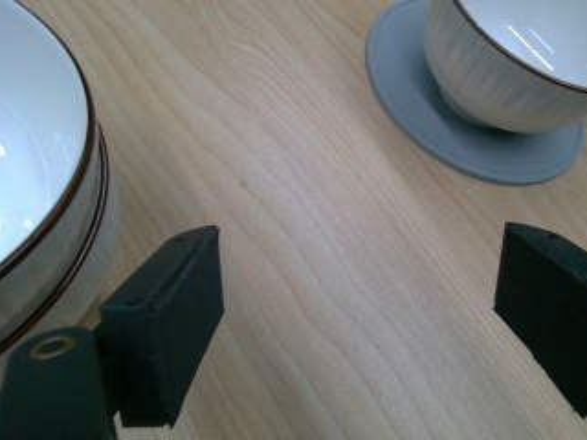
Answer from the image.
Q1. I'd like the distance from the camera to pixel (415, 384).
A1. I'd say 0.171m.

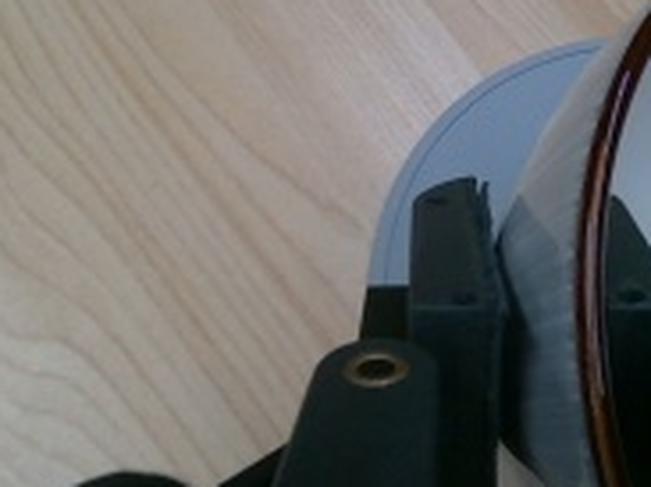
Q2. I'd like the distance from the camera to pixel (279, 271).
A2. I'd say 0.193m.

